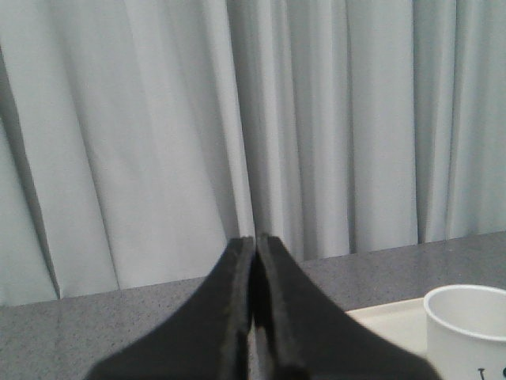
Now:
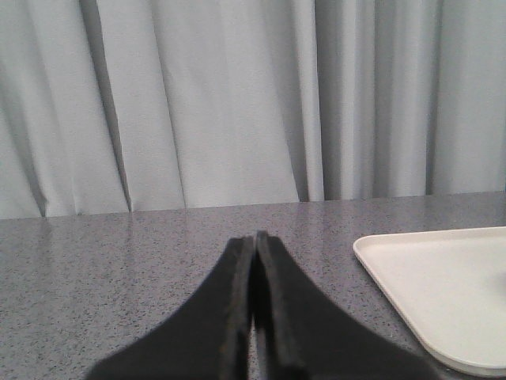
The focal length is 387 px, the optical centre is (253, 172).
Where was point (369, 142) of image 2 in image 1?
[297, 207]
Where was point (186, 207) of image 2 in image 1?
[120, 288]
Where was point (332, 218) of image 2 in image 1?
hidden
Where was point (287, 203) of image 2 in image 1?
hidden
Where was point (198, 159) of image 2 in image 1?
[130, 238]
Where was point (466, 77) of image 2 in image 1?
[377, 145]
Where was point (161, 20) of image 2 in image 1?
[85, 104]
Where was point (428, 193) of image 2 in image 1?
[352, 252]
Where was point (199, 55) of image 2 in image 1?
[127, 136]
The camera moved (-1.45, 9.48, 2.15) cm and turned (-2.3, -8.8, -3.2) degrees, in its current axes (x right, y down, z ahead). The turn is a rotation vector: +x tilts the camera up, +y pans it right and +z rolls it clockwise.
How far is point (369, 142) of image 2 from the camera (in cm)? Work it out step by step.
In image 1: (297, 207)
Lens distortion: small
Without the rotation = (297, 207) rotated by (2.3, 8.8, 3.2) degrees = (357, 196)
Parallax in y = 196 - 142 = 54 px
Pixels from centre = 196 - 172 = 24 px
Depth = (focal length * move down - pixels from centre * move ahead) / parallax = (387 * 9.48 - 24 * 2.15) / 54 = (3668.76 - 51.6) / 54 = 3617.16 / 54 = 67.0 cm
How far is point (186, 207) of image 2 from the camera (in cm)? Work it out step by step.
In image 1: (120, 288)
Lens distortion: small
Without the rotation = (120, 288) rotated by (2.3, 8.8, 3.2) degrees = (179, 261)
Parallax in y = 261 - 207 = 54 px
Pixels from centre = 261 - 172 = 89 px
Depth = (focal length * move down - pixels from centre * move ahead) / parallax = (387 * 9.48 - 89 * 2.15) / 54 = (3668.76 - 191.35) / 54 = 3477.41 / 54 = 64.4 cm
